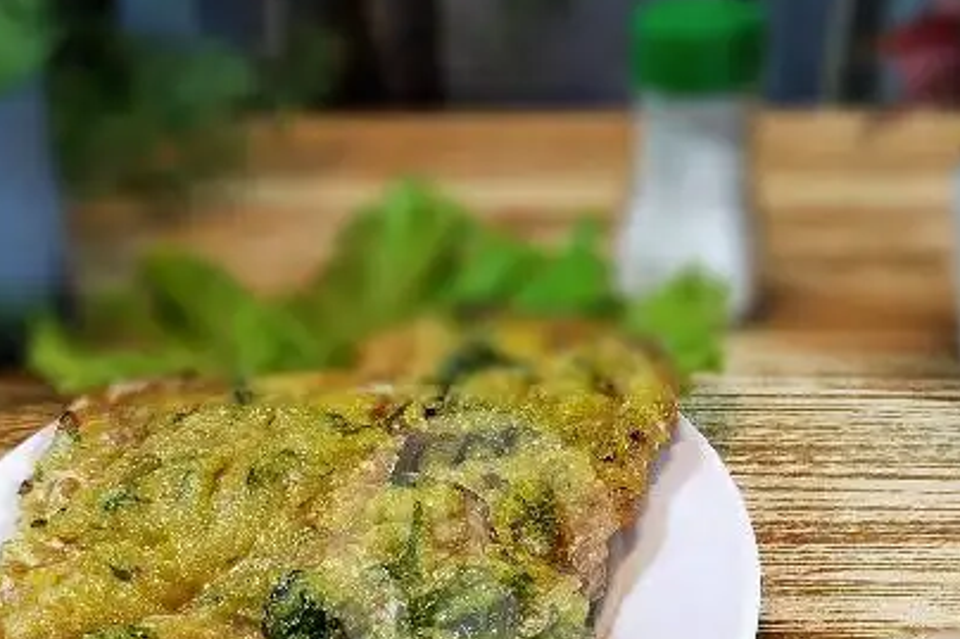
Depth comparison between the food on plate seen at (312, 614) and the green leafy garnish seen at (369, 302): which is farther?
When the food on plate seen at (312, 614) and the green leafy garnish seen at (369, 302) are compared by camera distance, the farther is the green leafy garnish.

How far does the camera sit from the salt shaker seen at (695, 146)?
From where the picture was taken, the salt shaker seen at (695, 146) is about 70.6 centimetres away.

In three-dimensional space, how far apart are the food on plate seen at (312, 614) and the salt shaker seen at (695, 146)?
As the crow flies, the food on plate seen at (312, 614) to the salt shaker seen at (695, 146) is 25.8 centimetres.

